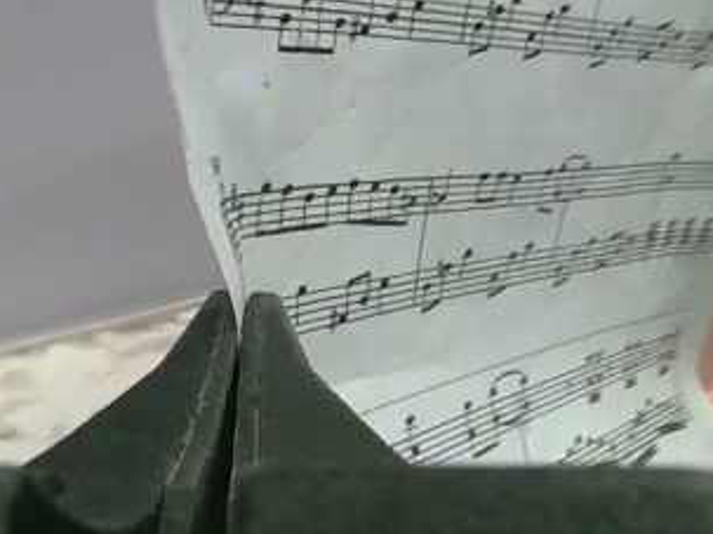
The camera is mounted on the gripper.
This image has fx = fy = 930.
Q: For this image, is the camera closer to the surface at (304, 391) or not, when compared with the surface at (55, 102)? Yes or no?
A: Yes.
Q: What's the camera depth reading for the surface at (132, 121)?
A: Around 27.5 in.
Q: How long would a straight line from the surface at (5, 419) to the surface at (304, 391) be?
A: The distance is about 27.3 in.
